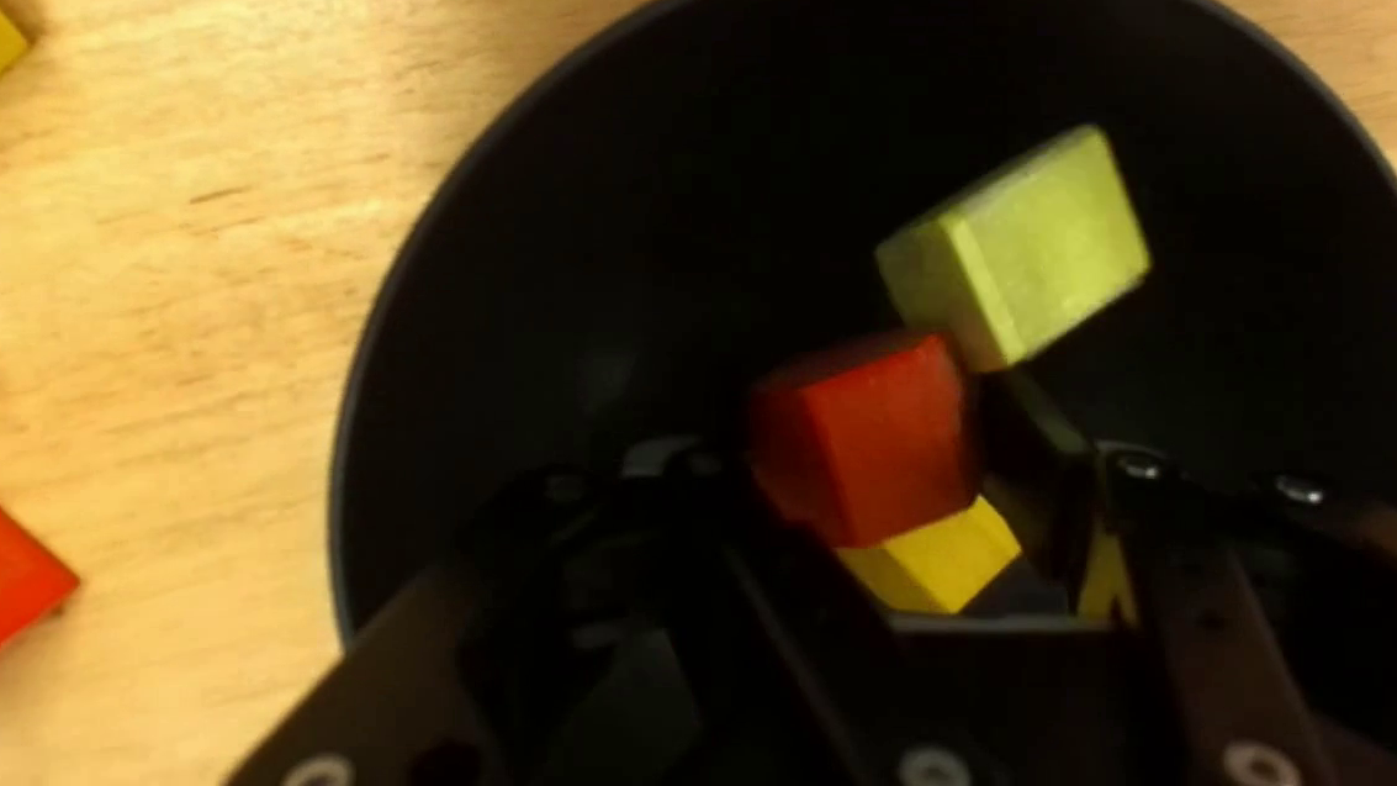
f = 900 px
To get the yellow block at pixel (x=938, y=562) over to the black round bowl at pixel (x=659, y=216), would it have to go right or left in the image? Answer in JSON.
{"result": "left"}
I'm trying to figure out the layout here. Is the yellow-green block at pixel (x=1021, y=257) on the left or the right of the black round bowl at pixel (x=659, y=216) in the photo? Answer in JSON.
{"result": "right"}
To place the yellow block at pixel (x=938, y=562) at the red block at pixel (x=862, y=438), would a person move it down or up in the picture? Answer in JSON.
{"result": "up"}
